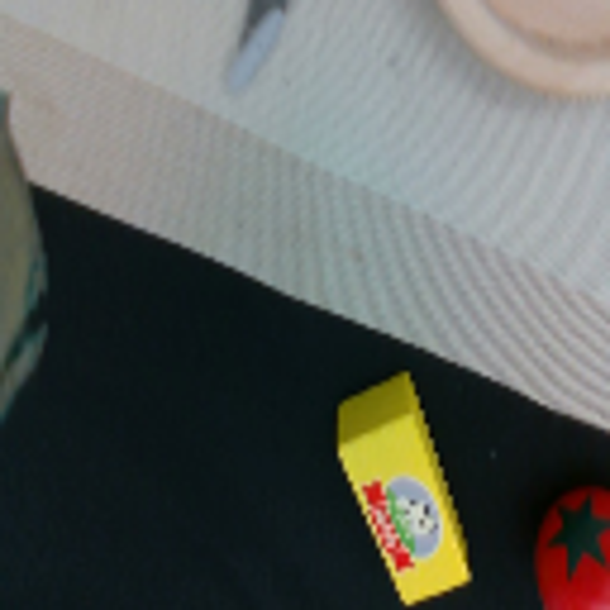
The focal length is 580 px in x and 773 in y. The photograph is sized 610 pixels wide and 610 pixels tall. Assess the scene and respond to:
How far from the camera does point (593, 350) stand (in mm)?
256

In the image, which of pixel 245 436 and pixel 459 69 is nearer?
pixel 459 69

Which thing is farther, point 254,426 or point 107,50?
point 254,426

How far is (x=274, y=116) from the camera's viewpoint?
21.1cm

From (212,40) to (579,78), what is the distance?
0.124 metres

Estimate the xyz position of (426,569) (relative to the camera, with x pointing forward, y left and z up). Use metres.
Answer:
(0.286, -0.059, -0.095)

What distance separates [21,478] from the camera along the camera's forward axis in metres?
0.291

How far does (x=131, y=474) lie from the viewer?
29.1cm

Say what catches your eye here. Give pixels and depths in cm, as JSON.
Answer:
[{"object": "tomato", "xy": [579, 536], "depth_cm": 26.2}, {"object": "packet", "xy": [402, 488], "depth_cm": 26.4}]

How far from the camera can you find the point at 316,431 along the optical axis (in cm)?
28.1

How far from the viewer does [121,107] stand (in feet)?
0.690

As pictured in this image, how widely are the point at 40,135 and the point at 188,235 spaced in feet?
0.192

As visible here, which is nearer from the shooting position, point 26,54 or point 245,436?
point 26,54

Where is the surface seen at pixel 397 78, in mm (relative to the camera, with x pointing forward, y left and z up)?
(206, -33, 61)

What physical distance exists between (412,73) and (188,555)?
8.72 inches

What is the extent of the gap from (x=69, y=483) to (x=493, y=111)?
0.772ft

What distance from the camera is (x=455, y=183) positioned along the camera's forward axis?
8.76 inches

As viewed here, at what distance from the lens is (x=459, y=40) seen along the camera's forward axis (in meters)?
0.200
